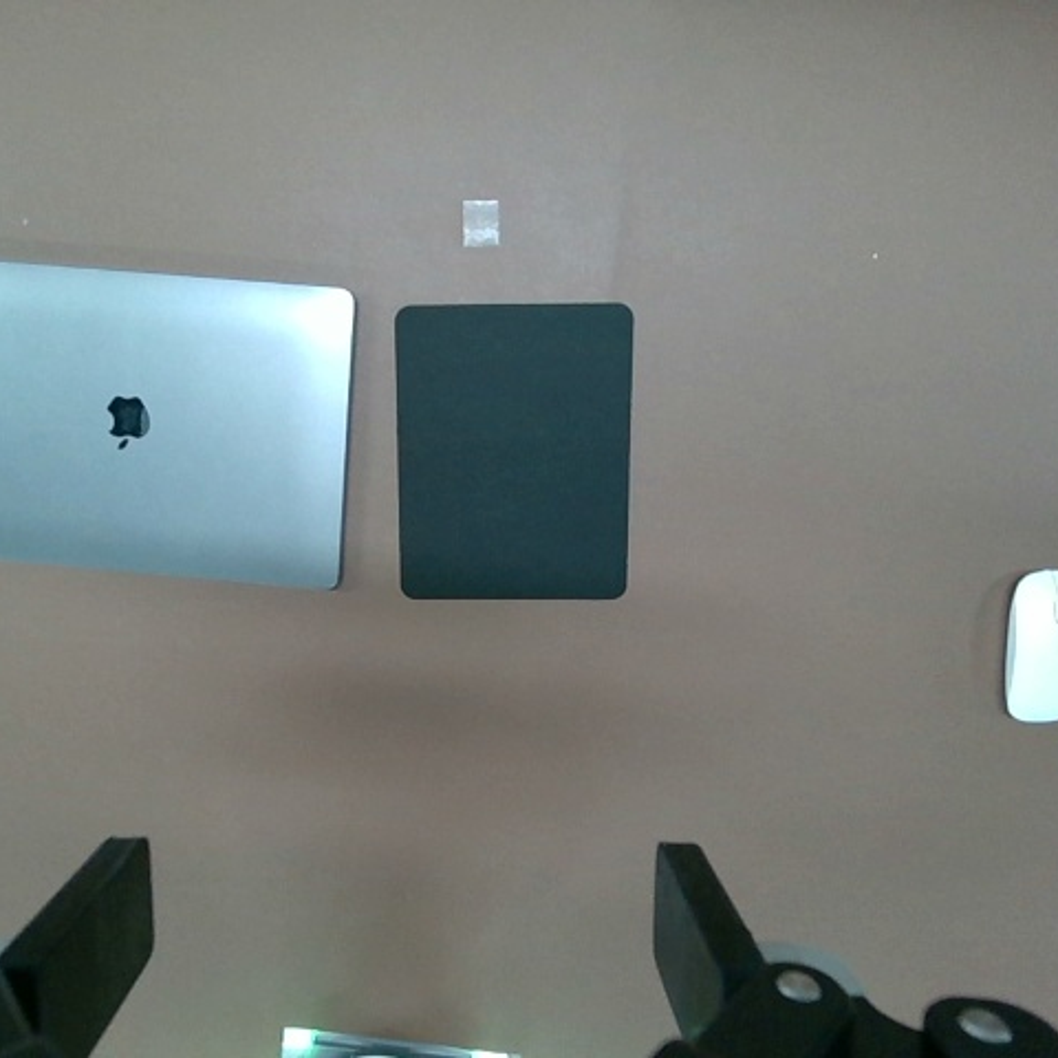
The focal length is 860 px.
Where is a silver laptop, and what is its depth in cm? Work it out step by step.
Location: (126, 419)
Edge pixels: (118, 568), (141, 274)
Size in pixels = √((141 - 118)² + (568 - 274)²) = 295 px
Actual size ≈ 20.8 cm
Depth = focal length × actual size / size in pixels = 860 × 20.8 / 295 = 60.6 cm
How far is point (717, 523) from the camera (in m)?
0.606
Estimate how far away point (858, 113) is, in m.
0.551
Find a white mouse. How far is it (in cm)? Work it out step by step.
Location: (1052, 651)
Edge pixels: (1052, 569), (1052, 721)
Size in pixels = 721 - 569 = 152 px
Actual size ≈ 11.3 cm
Depth = focal length × actual size / size in pixels = 860 × 11.3 / 152 = 63.9 cm
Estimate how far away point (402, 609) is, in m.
0.626
